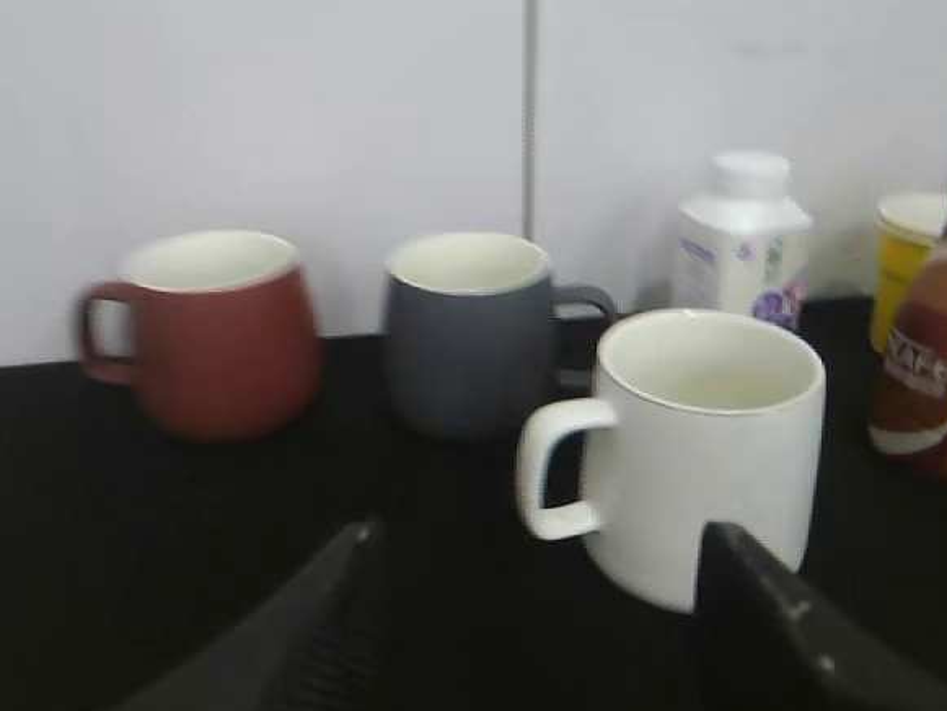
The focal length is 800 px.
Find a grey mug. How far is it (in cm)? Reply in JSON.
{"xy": [475, 331], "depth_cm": 36.3}
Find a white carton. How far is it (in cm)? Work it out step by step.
Location: (742, 237)
Edges: (677, 224), (807, 246)
Span in the image = √((807 − 677)² + (246 − 224)²) = 132 px
Real span ≈ 6.9 cm
Distance from the camera = focal length × real span / span in the image = 800 × 6.9 / 132 = 41.8 cm
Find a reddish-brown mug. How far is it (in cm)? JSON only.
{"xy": [214, 331], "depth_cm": 36.6}
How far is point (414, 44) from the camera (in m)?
0.440
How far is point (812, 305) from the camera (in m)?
0.548
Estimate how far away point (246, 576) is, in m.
0.309
